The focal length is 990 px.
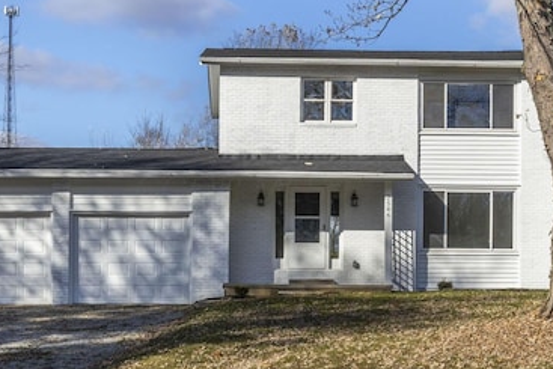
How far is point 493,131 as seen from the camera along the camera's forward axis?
913 inches

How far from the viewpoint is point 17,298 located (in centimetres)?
2130

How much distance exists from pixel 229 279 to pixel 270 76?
4732 mm

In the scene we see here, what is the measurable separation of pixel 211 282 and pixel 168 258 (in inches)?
43.1

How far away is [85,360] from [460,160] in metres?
11.6

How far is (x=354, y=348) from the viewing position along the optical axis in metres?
11.3

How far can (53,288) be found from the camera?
2111 centimetres

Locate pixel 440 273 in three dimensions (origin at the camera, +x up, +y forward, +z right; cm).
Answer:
(-205, 2303, 378)

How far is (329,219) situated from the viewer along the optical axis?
2256 cm

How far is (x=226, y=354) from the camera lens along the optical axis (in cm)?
1266

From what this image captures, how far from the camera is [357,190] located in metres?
22.6

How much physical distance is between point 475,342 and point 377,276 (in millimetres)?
12155

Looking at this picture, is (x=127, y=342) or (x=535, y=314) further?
(x=127, y=342)

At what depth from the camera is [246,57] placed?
22443 mm

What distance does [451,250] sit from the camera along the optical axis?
2307 centimetres

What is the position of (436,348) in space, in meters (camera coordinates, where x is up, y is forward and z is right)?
(-1.71, 10.37, 1.66)

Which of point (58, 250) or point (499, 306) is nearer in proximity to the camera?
point (499, 306)

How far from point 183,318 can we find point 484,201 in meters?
8.70

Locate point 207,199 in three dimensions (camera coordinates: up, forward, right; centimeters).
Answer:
(-33, 2139, -150)

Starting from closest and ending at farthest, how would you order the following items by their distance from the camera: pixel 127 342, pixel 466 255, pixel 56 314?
pixel 127 342 → pixel 56 314 → pixel 466 255

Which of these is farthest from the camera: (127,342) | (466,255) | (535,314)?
(466,255)

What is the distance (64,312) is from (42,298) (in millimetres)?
1633

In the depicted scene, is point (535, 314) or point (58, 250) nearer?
point (535, 314)
